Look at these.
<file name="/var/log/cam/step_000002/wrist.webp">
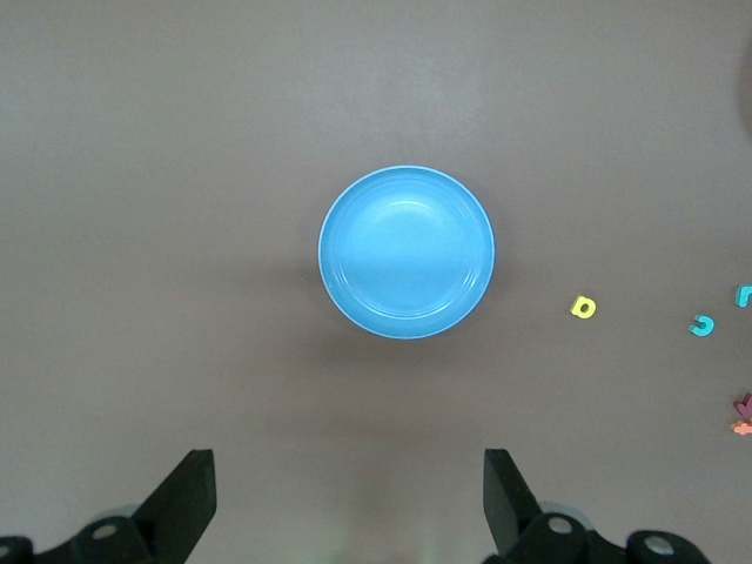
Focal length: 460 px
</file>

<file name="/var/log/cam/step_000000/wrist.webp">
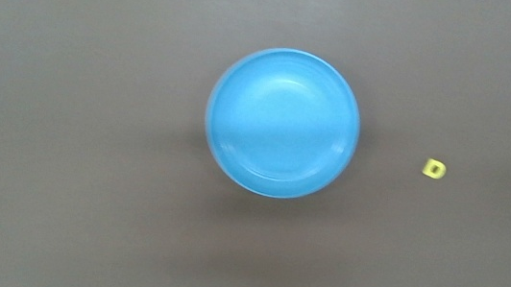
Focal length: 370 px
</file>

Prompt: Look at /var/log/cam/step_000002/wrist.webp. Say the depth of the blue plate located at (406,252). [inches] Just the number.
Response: 21

